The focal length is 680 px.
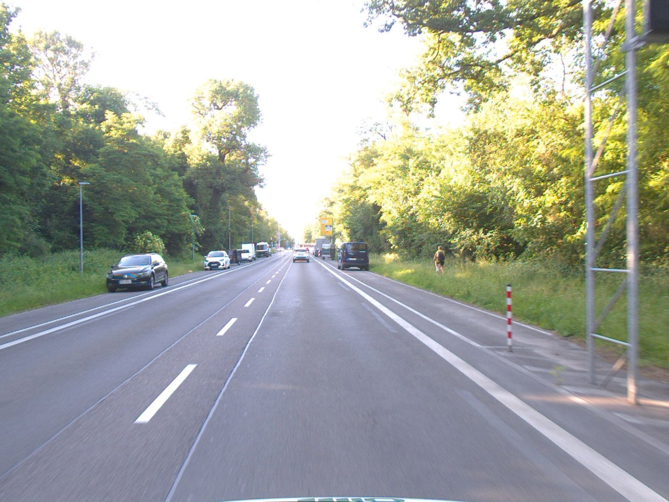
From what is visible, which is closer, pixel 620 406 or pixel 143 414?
pixel 143 414

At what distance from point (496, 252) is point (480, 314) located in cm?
2625

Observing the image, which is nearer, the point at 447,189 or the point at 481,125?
the point at 481,125

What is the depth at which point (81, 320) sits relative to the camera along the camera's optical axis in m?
15.5

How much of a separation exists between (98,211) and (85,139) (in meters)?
8.05

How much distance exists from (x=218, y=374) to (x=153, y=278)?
20.4m

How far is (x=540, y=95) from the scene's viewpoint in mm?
30176

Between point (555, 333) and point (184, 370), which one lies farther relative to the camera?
point (555, 333)

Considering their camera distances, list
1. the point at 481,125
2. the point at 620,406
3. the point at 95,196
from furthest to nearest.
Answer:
the point at 95,196
the point at 481,125
the point at 620,406

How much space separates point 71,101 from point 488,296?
2048 inches

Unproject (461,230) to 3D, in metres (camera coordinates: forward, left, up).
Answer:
(41.71, -7.79, 1.18)

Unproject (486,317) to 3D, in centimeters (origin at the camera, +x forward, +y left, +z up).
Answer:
(1557, -347, -145)

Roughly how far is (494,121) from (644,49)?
2566cm

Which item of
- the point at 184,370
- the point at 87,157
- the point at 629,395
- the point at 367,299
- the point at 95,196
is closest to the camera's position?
the point at 629,395

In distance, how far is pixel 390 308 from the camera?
17504mm

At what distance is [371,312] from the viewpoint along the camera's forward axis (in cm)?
1610

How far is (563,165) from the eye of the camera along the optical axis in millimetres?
26590

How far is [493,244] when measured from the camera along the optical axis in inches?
1573

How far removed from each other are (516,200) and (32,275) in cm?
2242

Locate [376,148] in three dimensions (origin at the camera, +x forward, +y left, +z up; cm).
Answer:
(7818, -493, 1131)

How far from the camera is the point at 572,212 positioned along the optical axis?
106 ft

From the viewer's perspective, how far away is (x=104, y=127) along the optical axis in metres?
50.9

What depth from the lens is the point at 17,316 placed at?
1769cm
